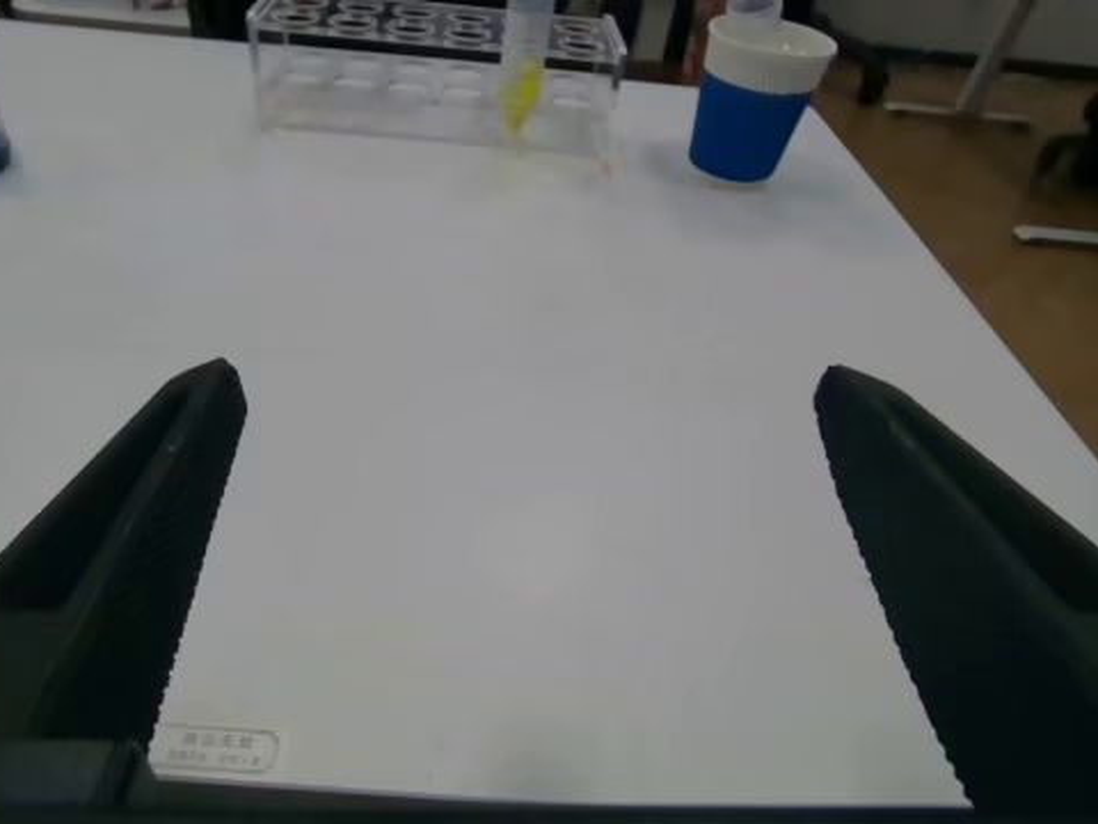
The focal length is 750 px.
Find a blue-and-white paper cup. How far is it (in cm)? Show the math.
Location: (762, 65)
Endpoints: (701, 92), (804, 109)
Span in pixels = √((804 - 701)² + (109 - 92)²) = 104 px
True span ≈ 6.4 cm
Distance = focal length × true span / span in pixels = 750 × 6.4 / 104 = 46.2 cm
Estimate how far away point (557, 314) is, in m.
0.38
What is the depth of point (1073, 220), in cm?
219.3
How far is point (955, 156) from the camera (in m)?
2.47
